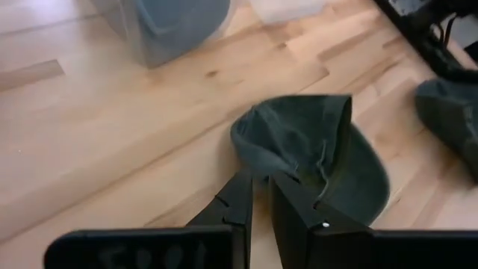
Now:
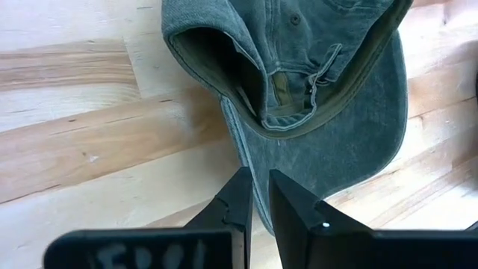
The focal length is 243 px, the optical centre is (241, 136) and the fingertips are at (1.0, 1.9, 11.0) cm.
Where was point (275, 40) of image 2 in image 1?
[289, 150]
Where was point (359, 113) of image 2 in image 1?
[354, 172]
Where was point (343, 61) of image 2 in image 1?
[331, 148]
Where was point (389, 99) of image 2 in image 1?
[367, 157]
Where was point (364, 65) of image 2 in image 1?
[343, 144]
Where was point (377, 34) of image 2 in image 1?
[342, 127]
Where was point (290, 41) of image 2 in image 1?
[295, 146]
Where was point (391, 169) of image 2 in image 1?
[395, 199]
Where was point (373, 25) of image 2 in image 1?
[338, 125]
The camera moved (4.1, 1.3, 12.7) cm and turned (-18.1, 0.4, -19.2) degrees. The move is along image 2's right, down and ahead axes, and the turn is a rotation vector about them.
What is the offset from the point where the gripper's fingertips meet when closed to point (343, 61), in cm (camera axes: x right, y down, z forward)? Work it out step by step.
Same point in image 1: (331, 148)
Lens distortion: small
With the camera's turn undone = (331, 148) rotated by (18.1, -0.4, 19.2) degrees = (334, 101)
Shift in y = 101 - 61 = 40 px
Pixels from centre = 101 - 136 = -35 px
Depth = (focal length * move down - pixels from centre * move ahead) / shift = (243 * 1.3 - (-35) * 12.7) / 40 = (315.9 - (-444.5)) / 40 = 760.4 / 40 = 19.0 cm
Right of the camera = (x - centre x) * depth / focal length = (343 - 241) * 19.0 / 243 = 8.0 cm
Down from the camera = (y - centre y) * depth / focal length = (61 - 136) * 19.0 / 243 = -5.9 cm
From the fingertips = (right, down, depth) - fingertips = (8.0, -5.9, 19.0) - (1.0, 1.9, 11.0) = (7.0, -7.8, 8.0) cm
Between the fingers? no
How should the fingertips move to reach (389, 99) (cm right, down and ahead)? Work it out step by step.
Same point in image 1: (367, 157)
Lens distortion: small
With the camera's turn undone = (367, 157) rotated by (18.1, -0.4, 19.2) degrees = (363, 121)
Shift in x = 363 - 389 = -26 px
Pixels from centre = 363 - 241 = 122 px
Depth = (focal length * move right - pixels from centre * move ahead) / shift = (243 * 4.1 - 122 * 12.7) / (-26) = (996.3 - 1549.4) / (-26) = -553.1 / (-26) = 21.3 cm
Right of the camera ≈ 13.2 cm
Down from the camera ≈ -3.3 cm
From the fingertips = (right, down, depth) - fingertips = (13.2, -3.3, 21.3) - (1.0, 1.9, 11.0) = (12.2, -5.2, 10.3) cm
Between the fingers? no
